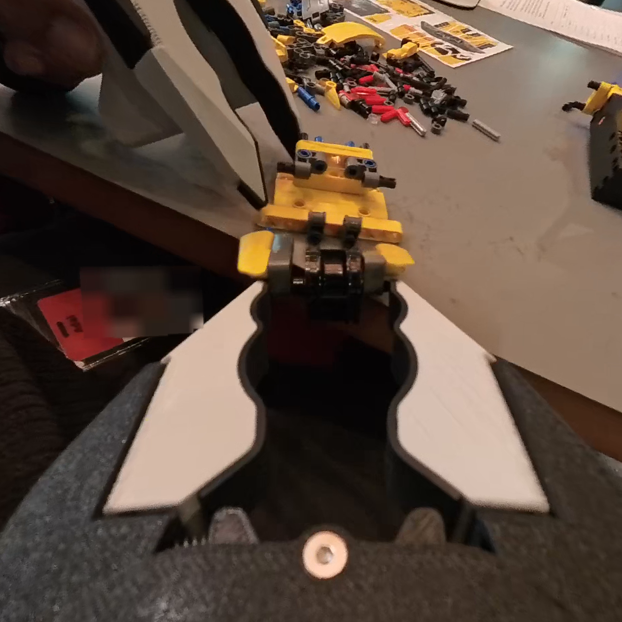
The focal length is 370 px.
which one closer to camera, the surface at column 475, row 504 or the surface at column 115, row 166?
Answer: surface at column 475, row 504
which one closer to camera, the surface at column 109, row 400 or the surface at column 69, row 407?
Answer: surface at column 69, row 407
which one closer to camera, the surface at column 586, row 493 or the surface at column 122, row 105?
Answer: surface at column 586, row 493
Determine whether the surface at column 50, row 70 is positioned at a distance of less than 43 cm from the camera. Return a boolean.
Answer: true
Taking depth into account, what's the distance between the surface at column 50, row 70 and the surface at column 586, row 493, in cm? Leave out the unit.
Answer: 25.2
